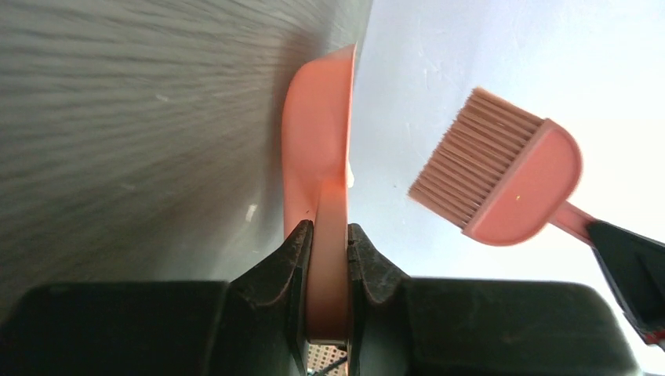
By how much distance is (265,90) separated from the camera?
5.78 inches

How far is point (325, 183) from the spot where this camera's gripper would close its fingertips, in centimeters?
2.2

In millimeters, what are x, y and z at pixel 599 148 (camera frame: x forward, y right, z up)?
(642, 512, 80)

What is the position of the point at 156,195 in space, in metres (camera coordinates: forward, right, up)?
(0.083, -0.043, -0.001)

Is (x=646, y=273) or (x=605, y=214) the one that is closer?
(x=646, y=273)

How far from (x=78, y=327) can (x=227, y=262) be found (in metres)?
0.124

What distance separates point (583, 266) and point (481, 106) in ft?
2.083

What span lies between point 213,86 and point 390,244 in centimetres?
69.5

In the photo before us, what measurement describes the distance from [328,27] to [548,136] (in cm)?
19.9

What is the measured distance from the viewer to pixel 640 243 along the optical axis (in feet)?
0.844

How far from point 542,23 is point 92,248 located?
0.734m

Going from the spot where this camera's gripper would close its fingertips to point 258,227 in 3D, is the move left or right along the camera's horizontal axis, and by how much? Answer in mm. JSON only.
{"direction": "left", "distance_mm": 40}

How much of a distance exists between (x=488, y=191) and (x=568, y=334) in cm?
29.5

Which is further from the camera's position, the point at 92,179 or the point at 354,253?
the point at 354,253

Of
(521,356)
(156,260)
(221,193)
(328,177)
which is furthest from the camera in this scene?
(328,177)

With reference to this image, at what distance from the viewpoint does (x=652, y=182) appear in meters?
0.650

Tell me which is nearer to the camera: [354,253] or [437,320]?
[437,320]

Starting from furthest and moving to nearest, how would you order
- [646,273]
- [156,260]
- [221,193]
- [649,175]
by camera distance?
[649,175]
[646,273]
[221,193]
[156,260]

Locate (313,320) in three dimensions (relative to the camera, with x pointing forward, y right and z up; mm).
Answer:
(92, -5, -36)

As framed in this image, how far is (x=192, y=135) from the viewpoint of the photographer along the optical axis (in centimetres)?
9.3

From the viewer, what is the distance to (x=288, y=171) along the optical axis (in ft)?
0.536

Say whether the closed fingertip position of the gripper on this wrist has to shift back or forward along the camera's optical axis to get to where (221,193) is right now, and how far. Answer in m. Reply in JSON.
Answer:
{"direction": "back", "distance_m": 0.024}

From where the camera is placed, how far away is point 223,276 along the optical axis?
14.9 cm

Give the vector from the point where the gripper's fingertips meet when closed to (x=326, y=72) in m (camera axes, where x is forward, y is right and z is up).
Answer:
(0.005, 0.000, 0.072)

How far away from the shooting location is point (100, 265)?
0.069 metres

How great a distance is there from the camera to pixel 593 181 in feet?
2.173

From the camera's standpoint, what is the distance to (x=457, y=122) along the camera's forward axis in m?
0.308
